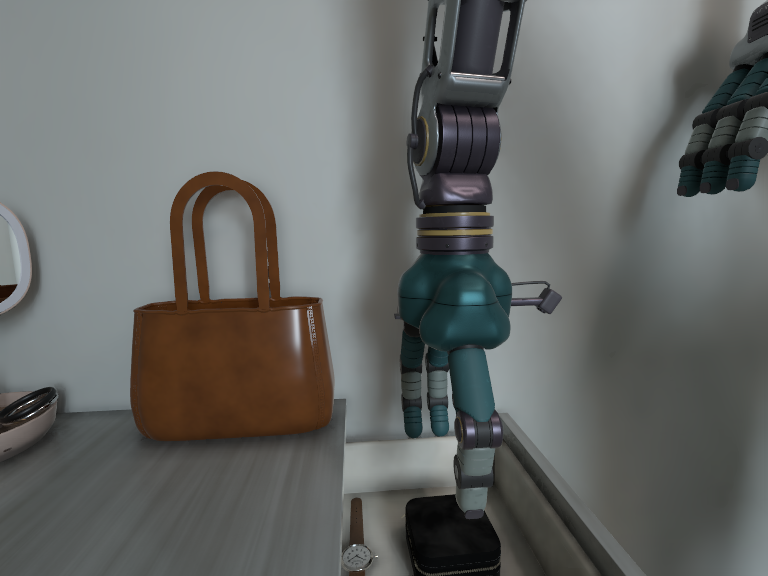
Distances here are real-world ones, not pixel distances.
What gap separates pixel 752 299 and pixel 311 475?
0.77 m

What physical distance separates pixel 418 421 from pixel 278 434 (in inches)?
7.41

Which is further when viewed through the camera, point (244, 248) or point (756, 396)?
point (756, 396)

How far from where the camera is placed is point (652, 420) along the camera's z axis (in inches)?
27.30

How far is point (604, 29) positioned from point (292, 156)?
0.50 meters

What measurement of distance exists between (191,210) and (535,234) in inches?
20.77

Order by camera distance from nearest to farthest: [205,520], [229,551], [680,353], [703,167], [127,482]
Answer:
[229,551] → [205,520] → [127,482] → [703,167] → [680,353]

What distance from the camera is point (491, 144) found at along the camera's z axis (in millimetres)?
392

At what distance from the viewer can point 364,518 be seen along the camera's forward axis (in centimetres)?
56.1

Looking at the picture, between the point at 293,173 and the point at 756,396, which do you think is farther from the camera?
the point at 756,396

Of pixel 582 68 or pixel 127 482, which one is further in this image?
pixel 582 68

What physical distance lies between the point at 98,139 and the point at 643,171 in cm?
82.0

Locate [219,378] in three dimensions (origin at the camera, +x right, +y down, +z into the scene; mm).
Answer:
(-208, 115, 502)

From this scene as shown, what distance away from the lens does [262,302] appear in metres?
0.51

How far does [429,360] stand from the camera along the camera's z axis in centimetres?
53.8

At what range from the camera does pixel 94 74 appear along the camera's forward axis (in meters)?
0.55

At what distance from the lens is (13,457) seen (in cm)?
49.0

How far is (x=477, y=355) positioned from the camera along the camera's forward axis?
383 millimetres

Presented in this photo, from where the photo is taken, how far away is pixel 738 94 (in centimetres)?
49.5

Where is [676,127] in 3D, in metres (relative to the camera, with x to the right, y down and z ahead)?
(0.460, -0.252, 0.623)

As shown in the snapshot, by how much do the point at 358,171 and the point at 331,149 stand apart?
1.99 inches

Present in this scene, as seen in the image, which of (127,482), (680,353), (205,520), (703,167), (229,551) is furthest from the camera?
(680,353)

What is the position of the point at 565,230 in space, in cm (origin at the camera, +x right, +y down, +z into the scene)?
(29.0, -9.2, 63.3)
